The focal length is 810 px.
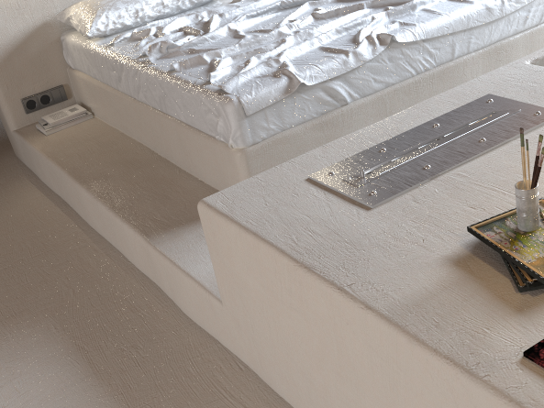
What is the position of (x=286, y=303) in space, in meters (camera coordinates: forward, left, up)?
(2.06, -0.04, -0.25)

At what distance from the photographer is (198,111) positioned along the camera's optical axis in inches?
125

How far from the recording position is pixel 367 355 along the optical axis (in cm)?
177

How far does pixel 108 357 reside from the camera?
275 cm

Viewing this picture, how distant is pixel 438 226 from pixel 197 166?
161cm

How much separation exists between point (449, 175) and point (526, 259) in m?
0.53

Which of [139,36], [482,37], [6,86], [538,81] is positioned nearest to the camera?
[538,81]

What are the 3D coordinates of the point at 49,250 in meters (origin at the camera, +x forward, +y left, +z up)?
(3.57, 0.97, -0.20)

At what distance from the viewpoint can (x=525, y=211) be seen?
175 centimetres

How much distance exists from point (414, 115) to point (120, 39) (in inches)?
74.4

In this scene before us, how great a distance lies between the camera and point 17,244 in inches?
145

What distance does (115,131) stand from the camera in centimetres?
417

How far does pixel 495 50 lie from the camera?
11.5 ft

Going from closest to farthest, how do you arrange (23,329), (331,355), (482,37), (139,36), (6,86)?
(331,355), (23,329), (482,37), (139,36), (6,86)

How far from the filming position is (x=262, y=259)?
2.08 metres

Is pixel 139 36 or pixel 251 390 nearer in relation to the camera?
pixel 251 390

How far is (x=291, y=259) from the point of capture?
1943 millimetres

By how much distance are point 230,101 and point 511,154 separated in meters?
1.11

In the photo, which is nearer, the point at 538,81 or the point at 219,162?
the point at 538,81

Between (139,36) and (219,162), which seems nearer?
(219,162)

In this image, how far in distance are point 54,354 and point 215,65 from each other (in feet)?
4.26

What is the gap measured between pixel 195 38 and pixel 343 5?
2.30ft

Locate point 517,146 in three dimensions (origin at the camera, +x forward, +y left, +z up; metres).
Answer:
(2.24, -0.68, 0.16)
